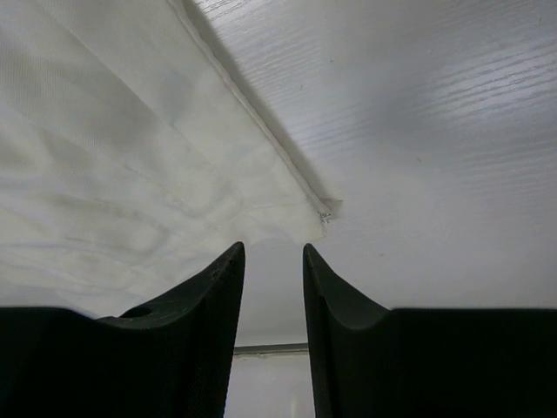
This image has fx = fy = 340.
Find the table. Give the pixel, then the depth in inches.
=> (418, 131), 7.6 inches
